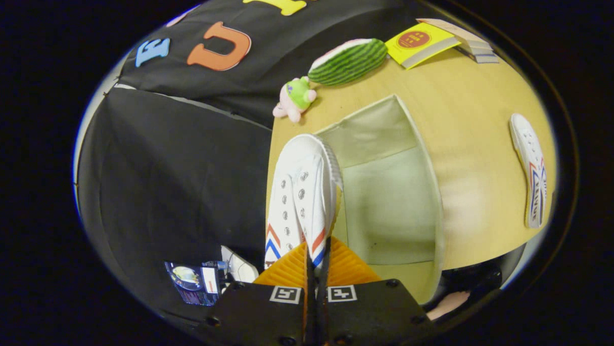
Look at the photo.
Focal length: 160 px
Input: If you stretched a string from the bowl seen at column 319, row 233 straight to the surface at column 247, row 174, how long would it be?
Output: I can't spot any bowl.
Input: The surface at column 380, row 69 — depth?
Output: Roughly 0.390 m.
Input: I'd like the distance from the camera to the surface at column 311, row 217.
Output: 0.122 m, roughly.
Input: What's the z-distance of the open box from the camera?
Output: Close to 0.297 m.
